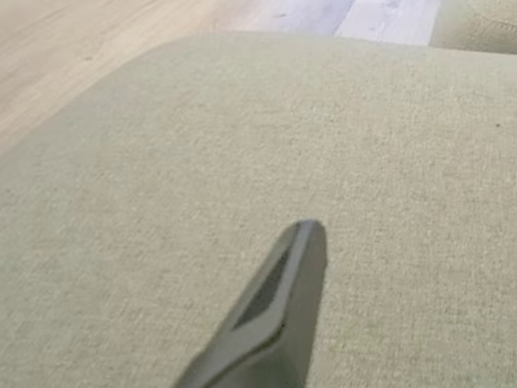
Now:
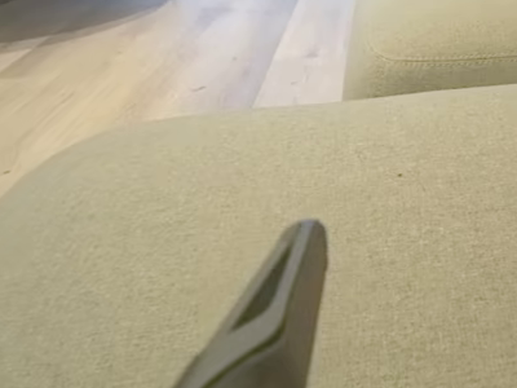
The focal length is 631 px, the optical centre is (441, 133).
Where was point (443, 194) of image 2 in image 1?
out of view
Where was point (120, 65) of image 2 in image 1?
out of view
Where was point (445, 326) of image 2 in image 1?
out of view
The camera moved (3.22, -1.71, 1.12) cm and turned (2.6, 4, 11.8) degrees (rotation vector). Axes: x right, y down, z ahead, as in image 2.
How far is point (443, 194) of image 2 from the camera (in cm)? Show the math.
Same point in image 1: out of view, so can't triangulate
Depth ≈ 35.6 cm
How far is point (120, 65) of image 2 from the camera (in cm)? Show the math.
Same point in image 1: out of view, so can't triangulate
Depth ≈ 162.3 cm
